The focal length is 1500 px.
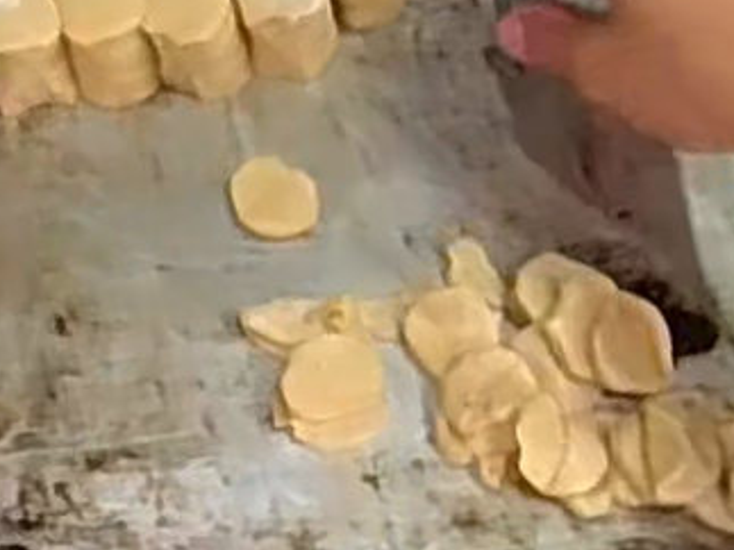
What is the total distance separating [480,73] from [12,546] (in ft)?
0.827

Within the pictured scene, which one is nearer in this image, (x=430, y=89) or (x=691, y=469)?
(x=691, y=469)

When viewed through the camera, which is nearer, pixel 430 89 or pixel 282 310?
pixel 282 310

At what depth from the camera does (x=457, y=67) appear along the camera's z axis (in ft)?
1.875

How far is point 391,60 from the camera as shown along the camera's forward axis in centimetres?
56.7

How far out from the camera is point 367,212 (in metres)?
0.527

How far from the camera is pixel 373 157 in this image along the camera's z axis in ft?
1.774

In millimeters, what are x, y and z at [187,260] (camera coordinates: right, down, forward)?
(-61, -5, 506)

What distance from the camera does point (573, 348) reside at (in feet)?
1.631

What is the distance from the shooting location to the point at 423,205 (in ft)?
1.750

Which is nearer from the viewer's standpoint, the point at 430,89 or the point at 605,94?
the point at 605,94

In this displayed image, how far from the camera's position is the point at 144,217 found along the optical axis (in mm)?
514

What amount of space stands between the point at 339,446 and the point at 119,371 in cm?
7.6

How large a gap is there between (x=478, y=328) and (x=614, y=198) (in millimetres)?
82

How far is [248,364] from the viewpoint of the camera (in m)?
0.485

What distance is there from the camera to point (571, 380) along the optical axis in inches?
19.43

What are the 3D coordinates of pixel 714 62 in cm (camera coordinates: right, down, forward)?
(10.0, -6.2, 46.2)

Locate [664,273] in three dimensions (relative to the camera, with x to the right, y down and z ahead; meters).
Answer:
(0.100, 0.000, 0.531)

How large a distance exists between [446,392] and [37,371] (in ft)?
0.429

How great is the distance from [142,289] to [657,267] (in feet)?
0.580

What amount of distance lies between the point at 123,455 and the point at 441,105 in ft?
0.605
